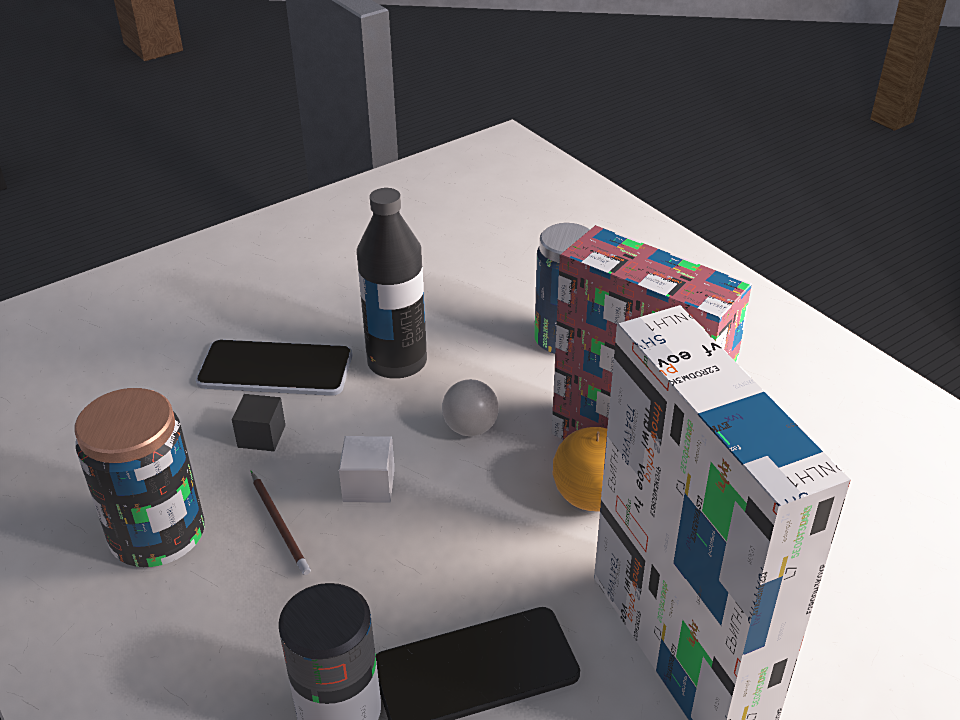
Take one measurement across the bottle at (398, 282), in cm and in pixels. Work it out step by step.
Real span ≈ 6.2 cm
Edge pixels: (360, 286), (422, 280)
Span in the image = √((422 - 360)² + (286 - 280)²) = 62 px
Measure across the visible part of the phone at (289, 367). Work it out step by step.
Real span ≈ 15.8 cm
Edge pixels: (202, 363), (347, 371)
Span in the image = √((347 - 202)² + (371 - 363)²) = 145 px
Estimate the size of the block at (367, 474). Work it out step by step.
Real span ≈ 6.1 cm
Edge pixels: (367, 436), (367, 501)
Span in the image = 501 - 436 = 65 px
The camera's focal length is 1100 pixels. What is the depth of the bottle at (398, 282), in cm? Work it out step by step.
Depth = focal length × real span / span in the image = 1100 × 6.2 / 62 = 110.0 cm
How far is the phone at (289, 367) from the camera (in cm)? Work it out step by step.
Depth = focal length × real span / span in the image = 1100 × 15.8 / 145 = 119.9 cm
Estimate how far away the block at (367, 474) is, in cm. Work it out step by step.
Depth = focal length × real span / span in the image = 1100 × 6.1 / 65 = 103.2 cm
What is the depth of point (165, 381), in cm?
117.2
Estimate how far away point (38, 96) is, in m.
3.616
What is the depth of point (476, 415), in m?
1.067
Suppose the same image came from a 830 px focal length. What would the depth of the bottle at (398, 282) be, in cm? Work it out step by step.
Depth = focal length × real span / span in the image = 830 × 6.2 / 62 = 83.0 cm
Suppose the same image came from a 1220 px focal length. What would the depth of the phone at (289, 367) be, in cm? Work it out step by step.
Depth = focal length × real span / span in the image = 1220 × 15.8 / 145 = 132.9 cm
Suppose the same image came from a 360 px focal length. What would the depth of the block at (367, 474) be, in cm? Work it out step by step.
Depth = focal length × real span / span in the image = 360 × 6.1 / 65 = 33.8 cm
